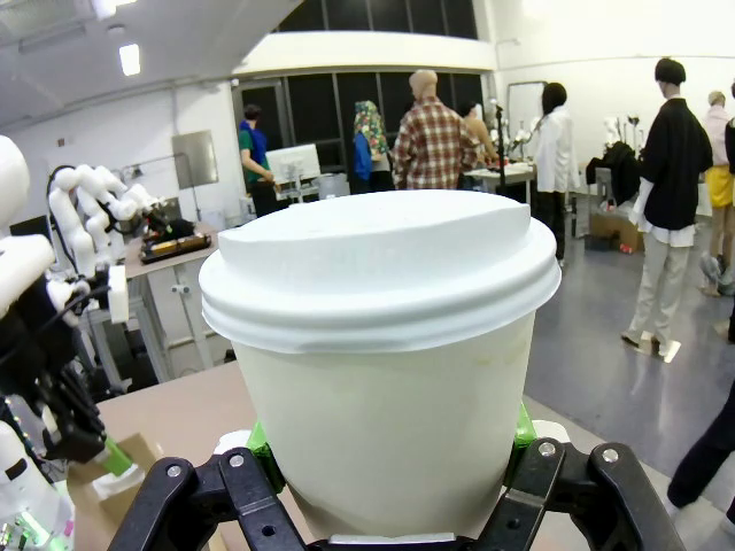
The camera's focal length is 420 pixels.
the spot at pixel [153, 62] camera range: 12.7 ft
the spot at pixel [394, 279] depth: 0.2 ft
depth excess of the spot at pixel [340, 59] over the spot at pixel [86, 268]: 13.1 ft
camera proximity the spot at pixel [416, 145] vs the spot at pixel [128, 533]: The spot at pixel [128, 533]
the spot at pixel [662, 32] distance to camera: 11.2 ft
